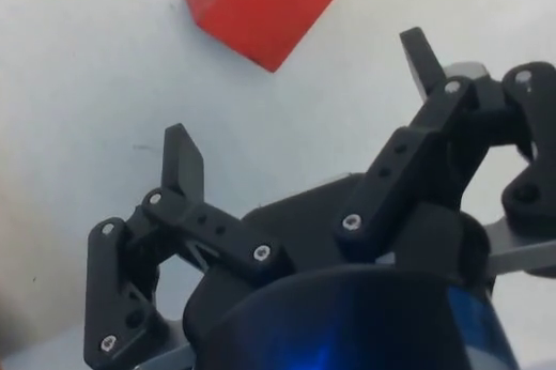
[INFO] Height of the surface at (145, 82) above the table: 0 cm
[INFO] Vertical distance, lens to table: 34 cm
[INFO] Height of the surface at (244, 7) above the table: 5 cm
